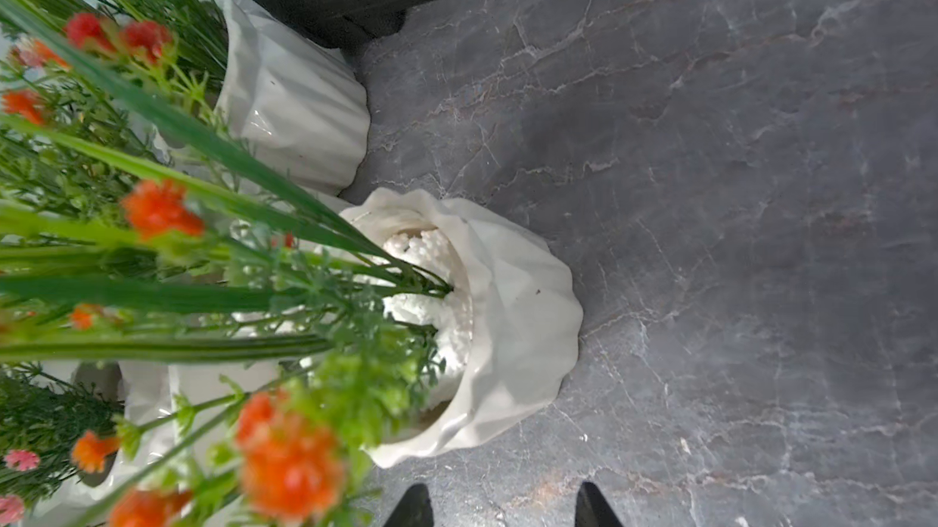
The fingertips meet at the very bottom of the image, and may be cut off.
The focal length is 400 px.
What is the up/down distance the TCP must travel in the tool frame to align with the pot at column 516, row 349? No need to be exact. 1 cm up
Left or right of the claw is the potted gypsophila at column 290, row 96? left
Which way in the onboard image, up or down, gets the tool pointing at the potted gypsophila at column 290, row 96? up
Estimate the distance from the camera to the potted gypsophila at column 290, row 96. No need to be exact. 21 cm
How deep is the pot at column 516, row 349 relative to the fingertips, in the gripper's pointing direction? No need to be exact. 5 cm
